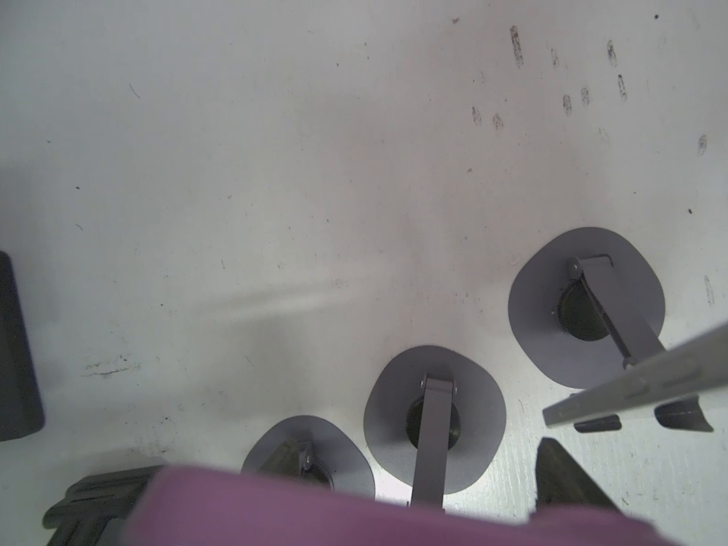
<question>How much farther from the camera is the spot at (505,475) than the spot at (427,445)?</question>
<answer>2.3 centimetres</answer>
<question>How much farther from the camera is the spot at (55,394) than the spot at (410,28)?
A: 4.8 centimetres
B: 2.9 centimetres</question>
<answer>A</answer>
<question>How much farther from the camera is the spot at (181,229) than the spot at (520,459)?
A: 1.0 centimetres
B: 4.8 centimetres
C: 2.2 centimetres
D: 0.5 centimetres</question>
<answer>B</answer>
<question>Calculate the distance from the spot at (505,475) to the spot at (55,394).
A: 29.2 centimetres
B: 45.6 centimetres
C: 71.0 centimetres</question>
<answer>A</answer>
<question>need distance the spot at (410,28) to the spot at (427,445)
A: 95.5 centimetres
B: 21.7 centimetres
C: 35.6 centimetres
D: 58.3 centimetres</question>
<answer>B</answer>
<question>Checking: how far is the spot at (154,300) from my camera right now?
A: 21.7 centimetres
B: 38.4 centimetres
C: 68.1 centimetres</question>
<answer>A</answer>
<question>The spot at (181,229) from the spot at (154,300), distance?
A: 2.8 centimetres
B: 4.6 centimetres
C: 7.8 centimetres</question>
<answer>B</answer>
